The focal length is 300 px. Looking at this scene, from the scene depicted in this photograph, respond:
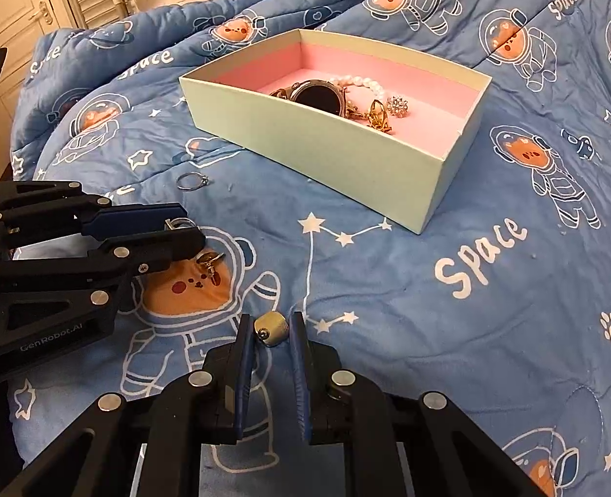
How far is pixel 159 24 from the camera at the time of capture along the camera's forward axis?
0.848ft

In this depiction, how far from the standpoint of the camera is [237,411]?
2.56 inches

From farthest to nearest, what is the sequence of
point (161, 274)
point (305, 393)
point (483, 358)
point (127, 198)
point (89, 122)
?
1. point (89, 122)
2. point (127, 198)
3. point (161, 274)
4. point (483, 358)
5. point (305, 393)

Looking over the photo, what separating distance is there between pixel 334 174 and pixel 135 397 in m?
0.147

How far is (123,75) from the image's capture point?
26.9 cm

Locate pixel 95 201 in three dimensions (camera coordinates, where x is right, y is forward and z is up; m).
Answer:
(-0.108, 0.126, 0.024)

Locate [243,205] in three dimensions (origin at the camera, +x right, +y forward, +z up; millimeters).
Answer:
(-35, 166, 24)

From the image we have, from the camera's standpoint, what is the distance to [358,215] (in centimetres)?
15.9

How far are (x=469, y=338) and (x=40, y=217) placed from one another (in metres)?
0.211

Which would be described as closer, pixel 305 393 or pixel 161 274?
pixel 305 393

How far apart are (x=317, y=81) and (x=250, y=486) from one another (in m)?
0.222

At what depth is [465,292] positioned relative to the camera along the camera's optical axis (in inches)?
5.02

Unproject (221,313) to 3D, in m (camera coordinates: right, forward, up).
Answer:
(-0.037, 0.127, -0.029)

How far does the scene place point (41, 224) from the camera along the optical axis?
0.350 feet

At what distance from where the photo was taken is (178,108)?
24.0cm

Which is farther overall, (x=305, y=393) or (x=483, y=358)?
(x=483, y=358)

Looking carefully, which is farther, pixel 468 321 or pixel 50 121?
pixel 50 121

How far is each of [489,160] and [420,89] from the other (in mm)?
91

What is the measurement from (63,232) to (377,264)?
162 millimetres

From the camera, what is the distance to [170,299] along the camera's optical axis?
131mm

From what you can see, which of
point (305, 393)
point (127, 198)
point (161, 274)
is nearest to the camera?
point (305, 393)

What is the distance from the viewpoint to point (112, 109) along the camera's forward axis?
24.3 cm

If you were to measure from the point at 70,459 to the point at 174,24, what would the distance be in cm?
41.3
